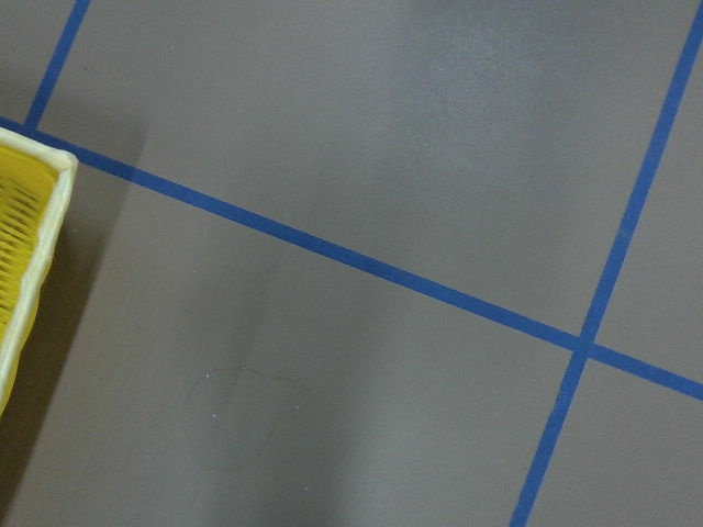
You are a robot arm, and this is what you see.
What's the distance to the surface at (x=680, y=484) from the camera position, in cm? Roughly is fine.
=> 33 centimetres
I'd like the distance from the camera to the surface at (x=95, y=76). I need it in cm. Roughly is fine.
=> 35 centimetres
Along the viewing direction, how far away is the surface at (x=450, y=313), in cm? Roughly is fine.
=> 34 centimetres
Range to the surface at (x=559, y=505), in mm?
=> 330 millimetres
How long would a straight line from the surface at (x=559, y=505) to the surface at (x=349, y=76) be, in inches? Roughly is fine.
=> 12 inches
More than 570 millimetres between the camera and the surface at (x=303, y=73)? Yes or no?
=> No
